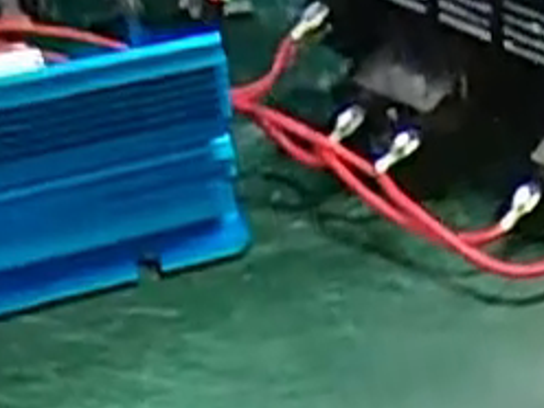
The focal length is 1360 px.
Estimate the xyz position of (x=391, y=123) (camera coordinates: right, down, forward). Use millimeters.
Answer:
(33, -22, 374)

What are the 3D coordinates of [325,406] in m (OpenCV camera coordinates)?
(0.013, 0.048, 0.323)

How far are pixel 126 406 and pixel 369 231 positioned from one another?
0.09 meters

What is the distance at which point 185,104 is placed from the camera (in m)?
0.35

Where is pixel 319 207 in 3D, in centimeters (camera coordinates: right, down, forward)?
(1.3, 0.1, 38.0)

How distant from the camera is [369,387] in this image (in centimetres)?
32.8

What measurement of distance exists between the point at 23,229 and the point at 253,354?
69mm

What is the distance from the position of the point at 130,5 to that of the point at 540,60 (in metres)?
0.13

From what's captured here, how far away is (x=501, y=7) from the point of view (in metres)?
0.36

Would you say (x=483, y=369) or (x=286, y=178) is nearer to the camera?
(x=483, y=369)

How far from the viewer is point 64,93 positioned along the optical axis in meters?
0.34

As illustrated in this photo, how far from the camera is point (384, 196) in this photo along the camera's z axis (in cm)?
36.5

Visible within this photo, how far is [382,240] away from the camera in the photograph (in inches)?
14.46

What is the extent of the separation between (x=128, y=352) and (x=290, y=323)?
0.04 meters

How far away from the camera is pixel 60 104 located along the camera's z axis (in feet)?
1.10

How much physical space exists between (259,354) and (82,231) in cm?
6.1

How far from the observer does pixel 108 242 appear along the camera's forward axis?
0.37 metres

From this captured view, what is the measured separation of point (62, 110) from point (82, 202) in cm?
3.0

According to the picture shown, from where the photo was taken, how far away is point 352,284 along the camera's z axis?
1.173 feet
